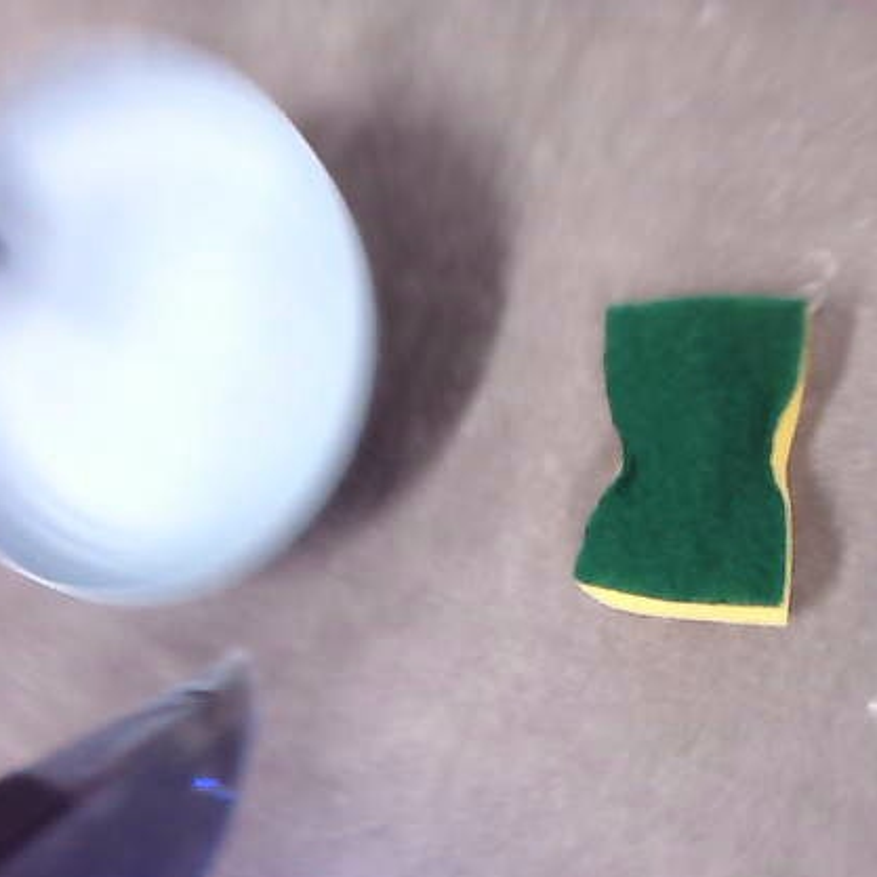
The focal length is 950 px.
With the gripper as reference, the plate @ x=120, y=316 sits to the left.
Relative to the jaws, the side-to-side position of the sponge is 3.9 cm right.
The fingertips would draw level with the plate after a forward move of 31.3 cm.
